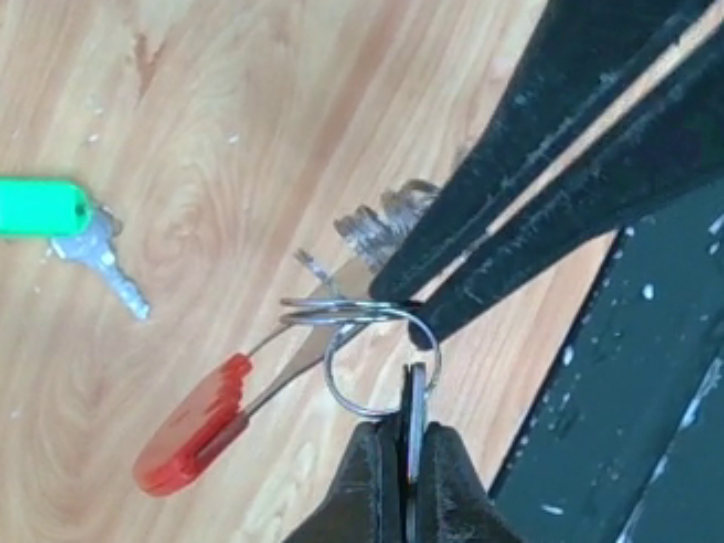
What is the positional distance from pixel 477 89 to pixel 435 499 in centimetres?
30.0

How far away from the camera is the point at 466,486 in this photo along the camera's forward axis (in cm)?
11.4

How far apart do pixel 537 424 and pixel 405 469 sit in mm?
303

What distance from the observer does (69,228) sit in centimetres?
38.1

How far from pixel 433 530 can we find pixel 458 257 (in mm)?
53

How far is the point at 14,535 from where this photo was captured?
1.340ft

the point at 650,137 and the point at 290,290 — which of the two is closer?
the point at 650,137

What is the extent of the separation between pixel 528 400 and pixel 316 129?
0.484 feet

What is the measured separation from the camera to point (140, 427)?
40.4cm

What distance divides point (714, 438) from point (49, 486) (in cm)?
29.1

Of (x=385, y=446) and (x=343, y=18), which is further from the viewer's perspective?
(x=343, y=18)

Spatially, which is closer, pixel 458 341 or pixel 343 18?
pixel 343 18

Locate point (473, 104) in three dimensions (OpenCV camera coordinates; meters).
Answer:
(0.046, -0.067, 0.391)

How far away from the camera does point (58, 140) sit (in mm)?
383

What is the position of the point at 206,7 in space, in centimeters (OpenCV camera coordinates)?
(-5.9, -10.1, 37.8)

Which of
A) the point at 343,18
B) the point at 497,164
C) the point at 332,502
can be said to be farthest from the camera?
the point at 343,18

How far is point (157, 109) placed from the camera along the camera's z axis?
15.08 inches

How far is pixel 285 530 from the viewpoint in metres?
0.42

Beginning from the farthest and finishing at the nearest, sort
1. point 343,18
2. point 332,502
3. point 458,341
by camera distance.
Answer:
point 458,341 > point 343,18 > point 332,502

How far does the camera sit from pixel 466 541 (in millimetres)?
95

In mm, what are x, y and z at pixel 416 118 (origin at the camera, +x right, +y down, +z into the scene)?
(22, -62, 391)

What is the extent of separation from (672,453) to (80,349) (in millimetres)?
259

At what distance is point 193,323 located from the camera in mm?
398
